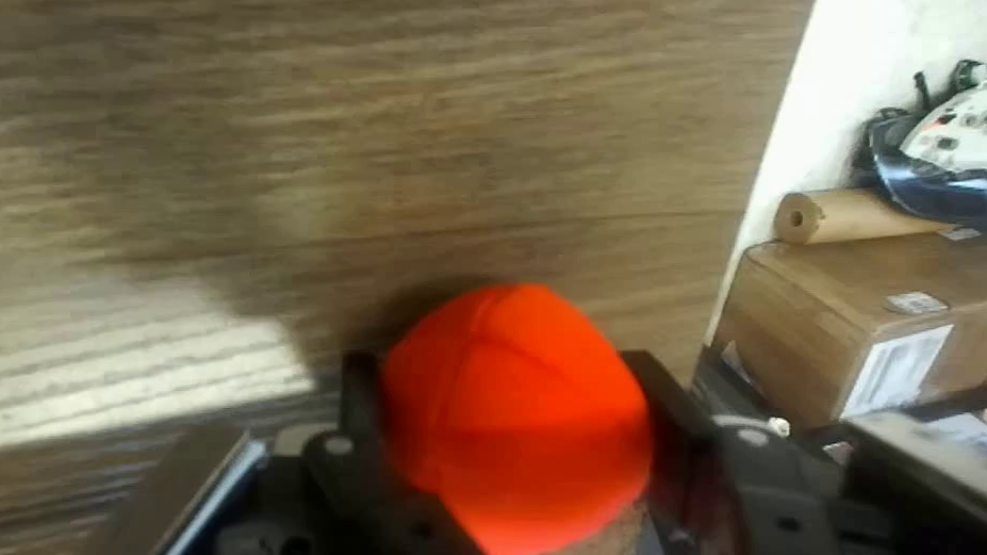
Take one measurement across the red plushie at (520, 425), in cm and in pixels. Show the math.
Physical span ≈ 5.0 cm
Edges: (424, 316), (608, 525)
Apparent span = √((608 − 424)² + (525 − 316)²) = 278 px
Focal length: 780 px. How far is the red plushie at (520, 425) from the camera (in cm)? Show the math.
Depth = focal length × physical span / apparent span = 780 × 5.0 / 278 = 14.0 cm
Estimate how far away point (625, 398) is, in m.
0.14
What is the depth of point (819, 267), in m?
1.23
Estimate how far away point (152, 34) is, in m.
0.12
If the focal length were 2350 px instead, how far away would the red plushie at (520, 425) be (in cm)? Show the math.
Depth = focal length × physical span / apparent span = 2350 × 5.0 / 278 = 42.3 cm
